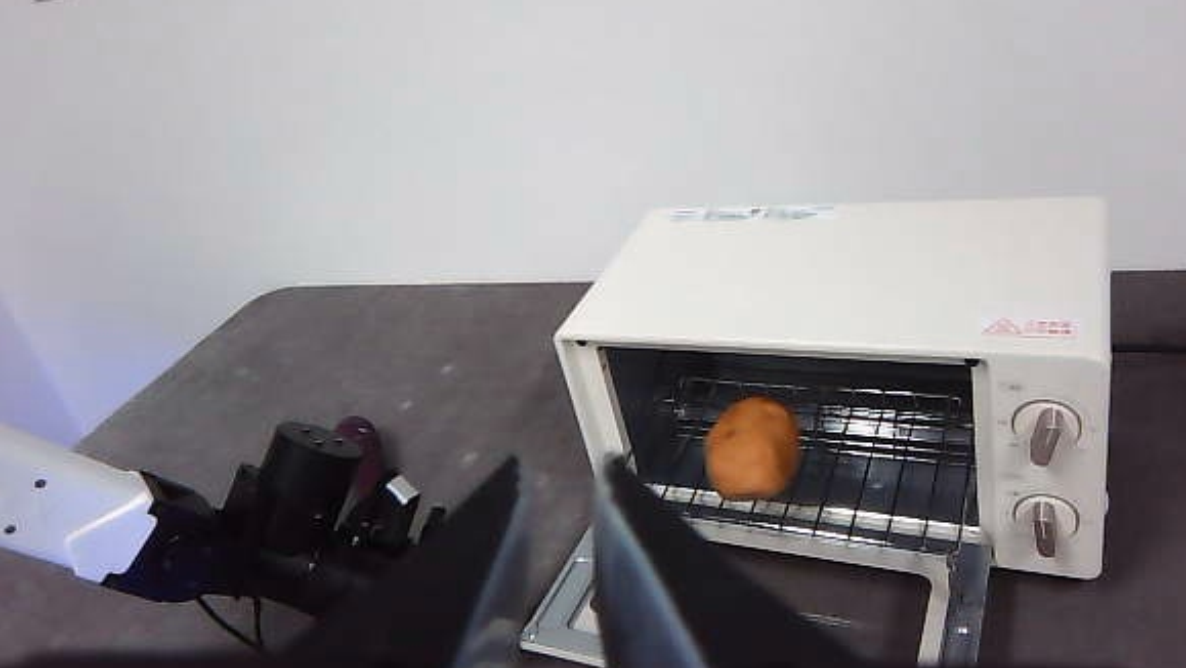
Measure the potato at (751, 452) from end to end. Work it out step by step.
Actual span ≈ 7.4 cm
Edges: (751, 398), (751, 498)
Span in the image = 498 - 398 = 100 px
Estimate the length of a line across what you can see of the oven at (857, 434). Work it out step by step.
Actual span ≈ 35.7 cm
Edges: (587, 442), (1105, 428)
Span in the image = sqrt((1105 - 587)^2 + (442 - 428)^2) = 518 px
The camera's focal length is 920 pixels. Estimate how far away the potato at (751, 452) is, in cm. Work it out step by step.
Distance = focal length * actual span / span in the image = 920 * 7.4 / 100 = 68.1 cm
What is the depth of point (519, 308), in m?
1.152
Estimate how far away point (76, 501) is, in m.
0.540
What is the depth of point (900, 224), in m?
0.702
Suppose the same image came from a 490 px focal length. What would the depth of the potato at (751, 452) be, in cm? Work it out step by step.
Distance = focal length * actual span / span in the image = 490 * 7.4 / 100 = 36.3 cm
